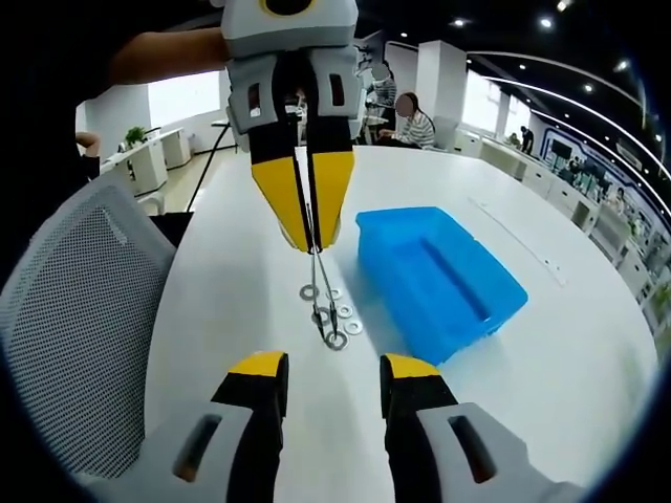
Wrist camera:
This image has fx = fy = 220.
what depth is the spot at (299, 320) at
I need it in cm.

19.1 centimetres

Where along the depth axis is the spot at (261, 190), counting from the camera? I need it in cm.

9.7 centimetres

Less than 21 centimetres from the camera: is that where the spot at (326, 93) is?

Yes

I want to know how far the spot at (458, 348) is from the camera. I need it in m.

0.119 metres

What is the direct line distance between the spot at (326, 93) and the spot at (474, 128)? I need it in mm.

5510 millimetres

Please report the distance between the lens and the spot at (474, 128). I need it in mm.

3677 millimetres

